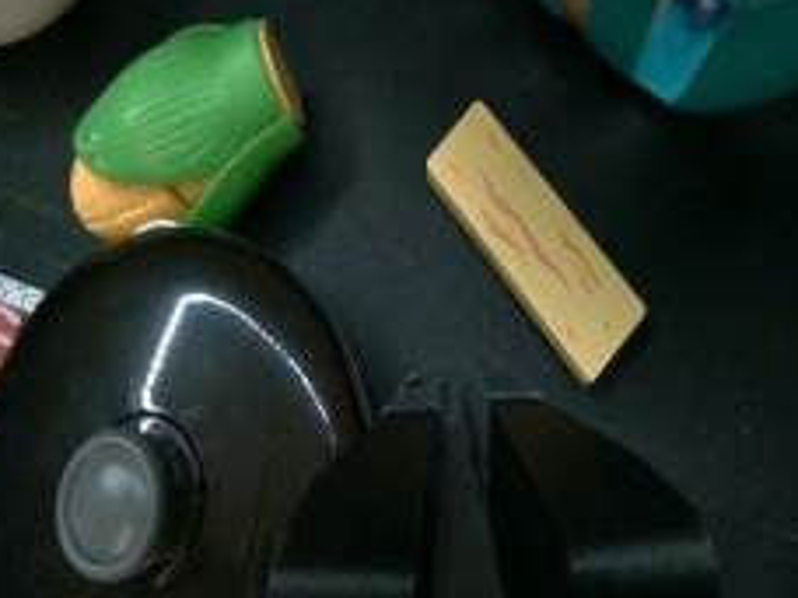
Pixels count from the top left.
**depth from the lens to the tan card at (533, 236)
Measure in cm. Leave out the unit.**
17

